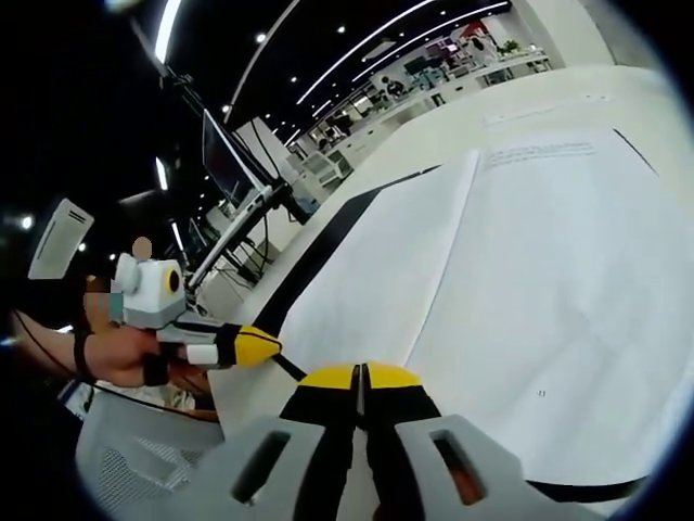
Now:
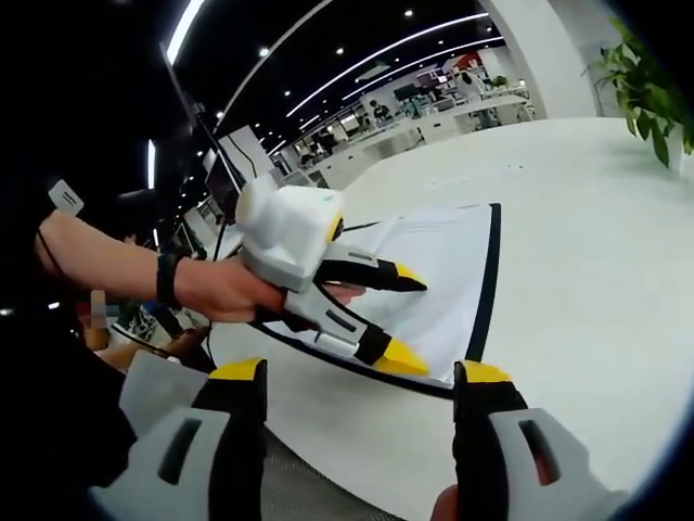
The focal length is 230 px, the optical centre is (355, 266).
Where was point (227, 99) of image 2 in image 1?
[231, 91]
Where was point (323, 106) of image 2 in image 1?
[333, 91]
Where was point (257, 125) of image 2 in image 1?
[268, 116]
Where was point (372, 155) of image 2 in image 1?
[392, 126]
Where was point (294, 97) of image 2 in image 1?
[301, 83]
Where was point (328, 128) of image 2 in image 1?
[341, 111]
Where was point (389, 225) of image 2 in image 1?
[473, 160]
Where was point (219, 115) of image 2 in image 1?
[226, 109]
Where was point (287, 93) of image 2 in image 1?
[294, 80]
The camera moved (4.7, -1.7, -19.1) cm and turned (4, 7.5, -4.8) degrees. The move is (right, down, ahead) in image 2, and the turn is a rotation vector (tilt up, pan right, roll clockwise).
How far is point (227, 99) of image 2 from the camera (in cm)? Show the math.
In image 1: (231, 91)
Lens distortion: too large to triangulate
Depth by eye ≈ 265.2 cm
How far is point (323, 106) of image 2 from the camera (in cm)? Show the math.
In image 1: (333, 91)
Lens distortion: too large to triangulate
Depth by eye ≈ 462.7 cm
